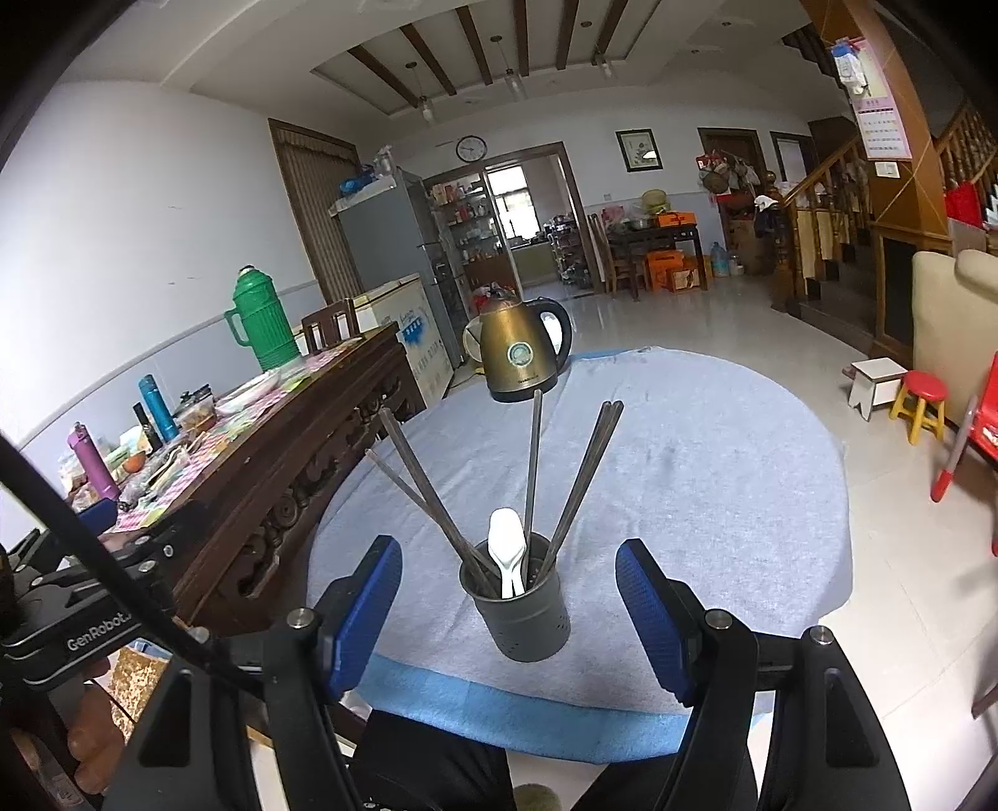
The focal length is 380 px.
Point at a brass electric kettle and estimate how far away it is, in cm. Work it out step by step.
Pixel: (521, 362)
Edges: (525, 302), (525, 399)
Apparent size = 399 − 302 = 97 px
True size ≈ 20.6 cm
Distance = focal length × true size ÷ apparent size = 380 × 20.6 ÷ 97 = 80.7 cm
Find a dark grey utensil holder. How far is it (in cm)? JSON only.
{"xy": [528, 626], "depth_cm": 28.5}
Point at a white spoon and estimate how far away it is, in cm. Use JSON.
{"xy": [507, 544], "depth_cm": 30.7}
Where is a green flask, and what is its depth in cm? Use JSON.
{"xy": [257, 308], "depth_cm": 82.5}
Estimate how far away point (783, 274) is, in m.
2.387
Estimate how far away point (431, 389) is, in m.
2.424
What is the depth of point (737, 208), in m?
3.534
